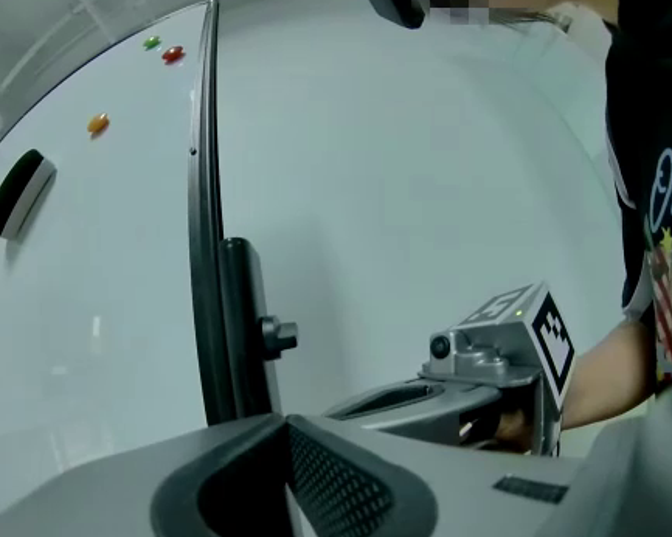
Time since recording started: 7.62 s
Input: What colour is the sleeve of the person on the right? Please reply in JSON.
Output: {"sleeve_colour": "black"}
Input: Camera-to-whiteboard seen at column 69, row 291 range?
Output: Around 20.2 inches.
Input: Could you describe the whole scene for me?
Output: A gripper is in the foreground, facing a glossy white board with a dark-edged frame, a few small colourful pieces and a black-and-white eraser-like object on it. On the right, a person in a dark top has an arm reaching toward a second grey device, which carries black-and-white square markers.
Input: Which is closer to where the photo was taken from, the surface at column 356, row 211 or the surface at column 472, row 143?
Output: The surface at column 356, row 211.
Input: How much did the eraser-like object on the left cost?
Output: Can't tell from the photo.
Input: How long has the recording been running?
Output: The recording has been running for 7.62 seconds.
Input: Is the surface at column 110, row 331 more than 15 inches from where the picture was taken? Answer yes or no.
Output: Yes.
